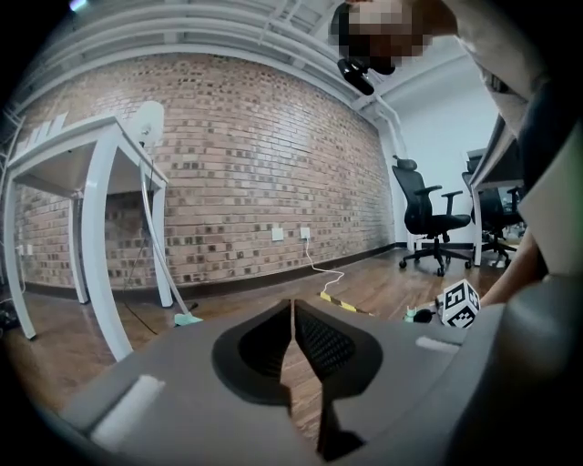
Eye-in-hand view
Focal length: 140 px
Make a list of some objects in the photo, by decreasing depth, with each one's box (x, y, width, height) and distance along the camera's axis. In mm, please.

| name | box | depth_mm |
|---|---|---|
| white wall outlet | [301, 228, 10, 11] | 1158 |
| white wall outlet | [271, 228, 12, 13] | 1028 |

